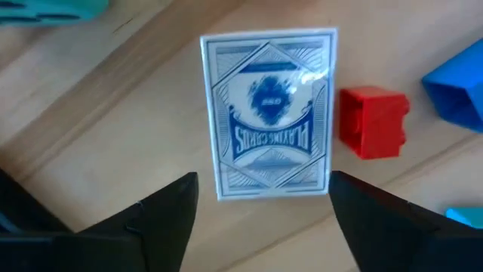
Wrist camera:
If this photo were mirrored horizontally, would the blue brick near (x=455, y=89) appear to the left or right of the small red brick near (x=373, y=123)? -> left
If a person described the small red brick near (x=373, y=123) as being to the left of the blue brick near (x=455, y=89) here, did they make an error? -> no
